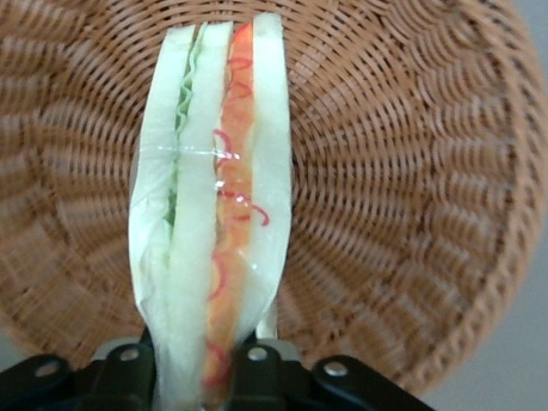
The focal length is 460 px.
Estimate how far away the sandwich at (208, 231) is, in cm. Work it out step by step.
Real span ≈ 4.8 cm
Opposite edges: (128, 229), (289, 233)
Apparent span = √((289 − 128)² + (233 − 229)²) = 161 px
Distance = focal length × real span / apparent span = 460 × 4.8 / 161 = 13.7 cm
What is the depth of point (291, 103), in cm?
24.4
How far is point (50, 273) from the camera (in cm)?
26.9
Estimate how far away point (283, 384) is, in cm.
10.8
